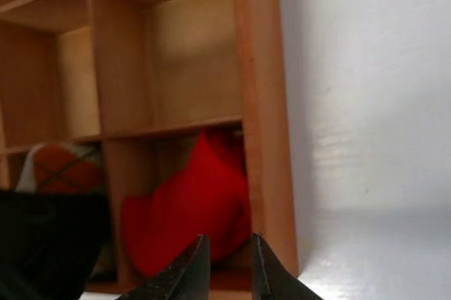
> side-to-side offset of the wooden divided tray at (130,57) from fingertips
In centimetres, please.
left 6.2 centimetres
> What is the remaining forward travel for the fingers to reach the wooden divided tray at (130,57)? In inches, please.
5.1 inches
